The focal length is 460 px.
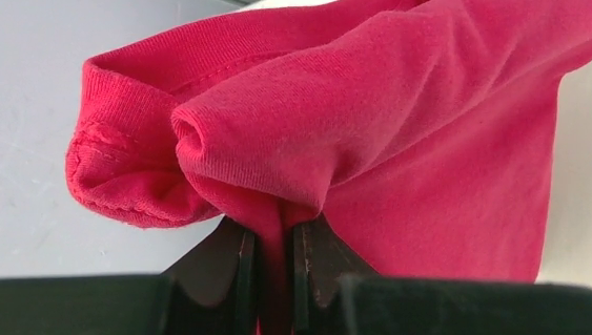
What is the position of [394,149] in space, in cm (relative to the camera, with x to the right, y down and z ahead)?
(3.1, -0.6, 14.3)

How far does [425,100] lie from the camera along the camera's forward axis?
14.0 cm

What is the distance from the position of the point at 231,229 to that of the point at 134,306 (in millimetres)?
71

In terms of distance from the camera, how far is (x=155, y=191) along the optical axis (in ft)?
0.37

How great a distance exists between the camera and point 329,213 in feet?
0.50

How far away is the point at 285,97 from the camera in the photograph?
108 millimetres

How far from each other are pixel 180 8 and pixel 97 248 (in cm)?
27.0

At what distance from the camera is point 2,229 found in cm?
39.6

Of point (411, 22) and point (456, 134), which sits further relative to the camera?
point (456, 134)

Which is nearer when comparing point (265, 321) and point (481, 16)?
point (265, 321)

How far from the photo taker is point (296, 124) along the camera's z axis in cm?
10.7

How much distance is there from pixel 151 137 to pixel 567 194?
11.23 inches

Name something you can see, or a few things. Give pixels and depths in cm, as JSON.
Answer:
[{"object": "red t-shirt", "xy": [404, 101], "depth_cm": 12.9}]

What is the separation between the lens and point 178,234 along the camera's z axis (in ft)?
1.71

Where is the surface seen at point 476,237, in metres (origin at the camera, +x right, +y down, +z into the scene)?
(0.083, 0.032, 0.212)

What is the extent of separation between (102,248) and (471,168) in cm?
39.1

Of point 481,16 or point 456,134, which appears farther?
point 456,134

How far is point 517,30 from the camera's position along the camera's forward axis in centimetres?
15.6
